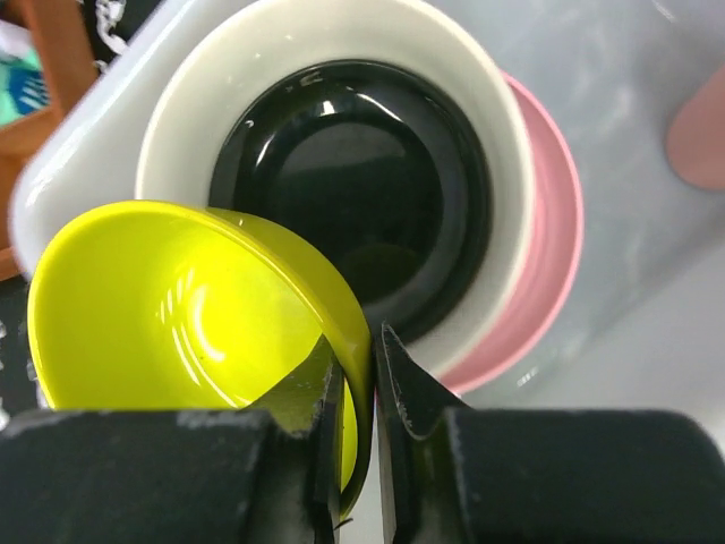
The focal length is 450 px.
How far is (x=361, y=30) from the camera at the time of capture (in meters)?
0.193

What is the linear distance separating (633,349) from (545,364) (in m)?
0.056

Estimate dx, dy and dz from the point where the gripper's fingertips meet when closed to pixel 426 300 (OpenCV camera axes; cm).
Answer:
(3.0, -0.8, 6.0)

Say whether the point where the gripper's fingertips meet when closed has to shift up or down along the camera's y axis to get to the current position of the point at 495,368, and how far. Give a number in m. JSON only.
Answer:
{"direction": "down", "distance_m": 0.030}

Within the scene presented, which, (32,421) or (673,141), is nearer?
(32,421)

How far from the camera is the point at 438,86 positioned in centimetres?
19.2

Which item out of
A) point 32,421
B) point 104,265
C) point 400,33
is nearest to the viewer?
point 32,421

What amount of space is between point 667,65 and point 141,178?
31.6 cm

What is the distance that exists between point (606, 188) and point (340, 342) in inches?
9.87

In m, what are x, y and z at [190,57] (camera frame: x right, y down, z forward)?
(-0.082, -0.103, 0.206)

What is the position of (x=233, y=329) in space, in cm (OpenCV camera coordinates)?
(-4.7, 1.9, 15.7)

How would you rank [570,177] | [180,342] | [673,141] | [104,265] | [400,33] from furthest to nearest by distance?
1. [673,141]
2. [570,177]
3. [400,33]
4. [180,342]
5. [104,265]

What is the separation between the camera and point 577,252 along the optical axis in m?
0.227

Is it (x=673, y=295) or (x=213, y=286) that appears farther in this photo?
(x=673, y=295)

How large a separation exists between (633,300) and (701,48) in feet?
0.526

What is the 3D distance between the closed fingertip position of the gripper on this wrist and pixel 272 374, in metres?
0.037

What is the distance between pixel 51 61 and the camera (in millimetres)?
311

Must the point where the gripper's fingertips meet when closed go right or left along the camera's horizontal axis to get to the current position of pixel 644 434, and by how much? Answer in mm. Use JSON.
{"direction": "right", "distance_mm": 22}

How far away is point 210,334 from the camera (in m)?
0.160

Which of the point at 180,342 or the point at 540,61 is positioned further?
the point at 540,61

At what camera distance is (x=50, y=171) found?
0.223 m

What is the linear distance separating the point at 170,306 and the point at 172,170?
96 mm

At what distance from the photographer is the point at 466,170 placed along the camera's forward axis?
0.198m

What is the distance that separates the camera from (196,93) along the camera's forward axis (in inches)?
8.33

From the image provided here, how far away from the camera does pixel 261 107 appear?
0.222 metres

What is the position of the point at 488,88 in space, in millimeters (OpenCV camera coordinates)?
(47, -73, 171)

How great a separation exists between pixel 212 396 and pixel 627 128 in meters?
0.288
